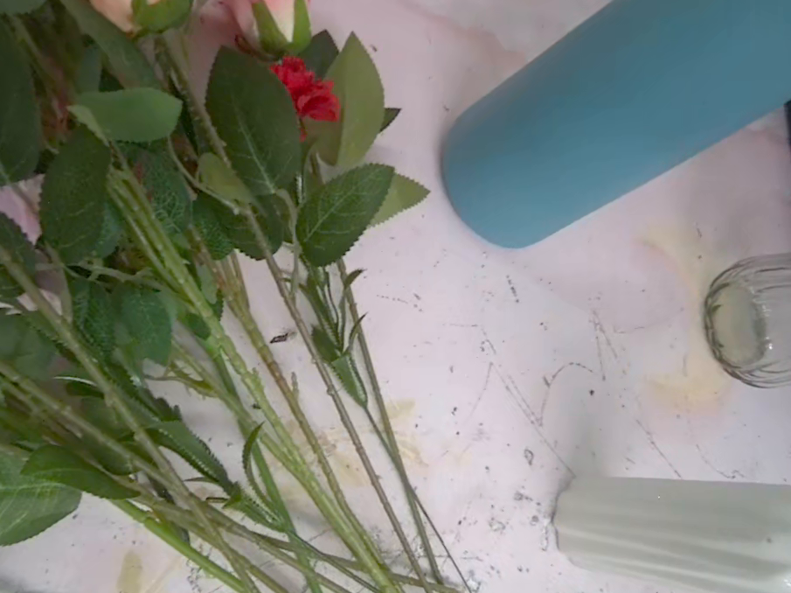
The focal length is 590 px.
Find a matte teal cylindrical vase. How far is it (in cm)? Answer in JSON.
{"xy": [757, 12], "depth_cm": 23.0}
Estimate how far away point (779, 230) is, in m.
0.571
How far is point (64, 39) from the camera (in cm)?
23.0
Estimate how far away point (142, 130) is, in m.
0.218
